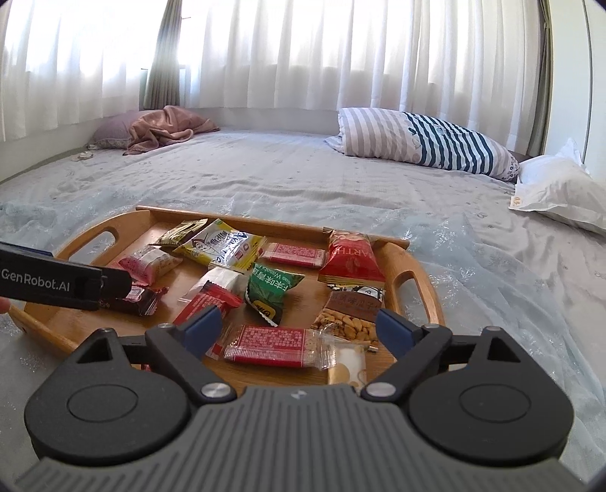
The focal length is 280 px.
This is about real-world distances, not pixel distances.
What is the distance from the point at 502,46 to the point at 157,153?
1.91 metres

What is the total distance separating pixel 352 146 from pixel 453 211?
554 mm

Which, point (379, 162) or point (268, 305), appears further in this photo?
point (379, 162)

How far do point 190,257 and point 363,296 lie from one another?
177 millimetres

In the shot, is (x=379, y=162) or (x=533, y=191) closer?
(x=533, y=191)

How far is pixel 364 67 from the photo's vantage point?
131.7cm

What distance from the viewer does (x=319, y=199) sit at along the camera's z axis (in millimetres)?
510

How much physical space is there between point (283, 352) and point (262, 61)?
163.9 cm

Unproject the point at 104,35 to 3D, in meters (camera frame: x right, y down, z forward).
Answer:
(-0.925, -0.972, 0.821)

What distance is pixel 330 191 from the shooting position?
0.53 meters

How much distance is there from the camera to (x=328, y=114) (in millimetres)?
1478

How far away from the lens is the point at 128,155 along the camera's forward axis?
0.83m

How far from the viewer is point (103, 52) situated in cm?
86.8

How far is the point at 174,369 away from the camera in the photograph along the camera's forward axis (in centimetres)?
6.3

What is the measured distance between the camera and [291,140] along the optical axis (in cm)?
123.1

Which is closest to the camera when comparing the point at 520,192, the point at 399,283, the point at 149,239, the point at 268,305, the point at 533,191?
the point at 268,305

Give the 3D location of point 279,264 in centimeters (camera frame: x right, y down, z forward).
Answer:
(-2.1, 2.5, 29.7)

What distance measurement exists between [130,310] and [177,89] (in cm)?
166.1

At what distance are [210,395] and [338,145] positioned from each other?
3.743ft

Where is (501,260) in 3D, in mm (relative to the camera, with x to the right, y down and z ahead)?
(264, 26, 302)

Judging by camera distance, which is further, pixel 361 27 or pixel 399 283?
pixel 361 27

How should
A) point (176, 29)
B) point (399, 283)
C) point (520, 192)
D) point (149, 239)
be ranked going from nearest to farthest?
1. point (399, 283)
2. point (149, 239)
3. point (520, 192)
4. point (176, 29)

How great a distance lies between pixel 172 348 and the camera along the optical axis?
0.239 ft
